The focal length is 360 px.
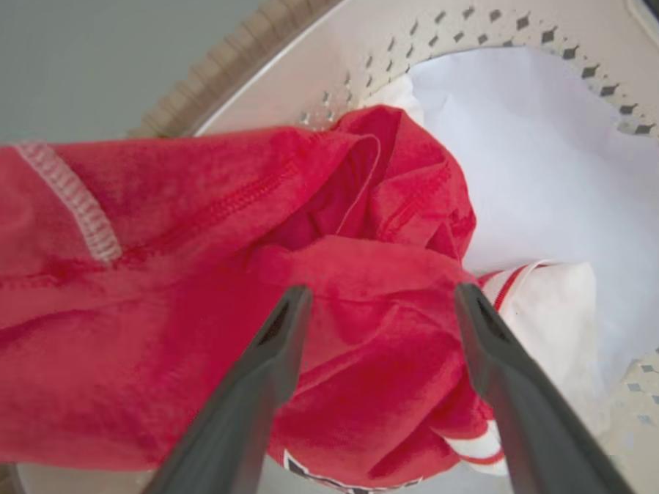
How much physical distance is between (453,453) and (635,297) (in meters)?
0.14

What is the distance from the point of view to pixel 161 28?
0.27m

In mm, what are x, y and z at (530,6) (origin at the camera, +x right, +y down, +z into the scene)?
(85, -103, 144)

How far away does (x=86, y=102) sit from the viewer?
0.28m

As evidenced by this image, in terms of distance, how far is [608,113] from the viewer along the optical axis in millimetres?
155

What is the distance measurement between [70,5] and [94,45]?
3.6 cm

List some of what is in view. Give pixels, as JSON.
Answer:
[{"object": "red shirt", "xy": [127, 295]}]

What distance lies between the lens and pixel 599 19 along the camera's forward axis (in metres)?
0.13

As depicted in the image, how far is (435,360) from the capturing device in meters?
0.12

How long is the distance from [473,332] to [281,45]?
116 mm

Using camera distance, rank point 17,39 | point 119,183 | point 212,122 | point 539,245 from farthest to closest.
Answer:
point 17,39 → point 539,245 → point 212,122 → point 119,183

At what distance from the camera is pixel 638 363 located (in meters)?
0.16

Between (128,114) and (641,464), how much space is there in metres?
0.36

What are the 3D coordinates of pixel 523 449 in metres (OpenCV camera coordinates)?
(0.036, 0.038, 0.061)

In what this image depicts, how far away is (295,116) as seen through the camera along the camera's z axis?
16.3 cm

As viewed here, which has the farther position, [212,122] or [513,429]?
[212,122]

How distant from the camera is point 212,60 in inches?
4.98

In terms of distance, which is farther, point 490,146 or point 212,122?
point 490,146
